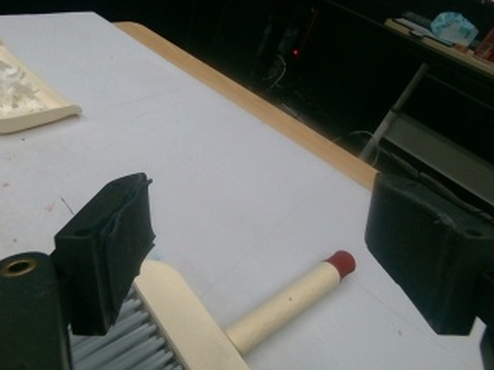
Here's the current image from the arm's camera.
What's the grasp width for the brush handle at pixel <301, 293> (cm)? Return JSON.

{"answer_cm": 1.8}

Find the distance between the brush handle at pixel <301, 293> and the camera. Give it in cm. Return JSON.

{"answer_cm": 25.0}

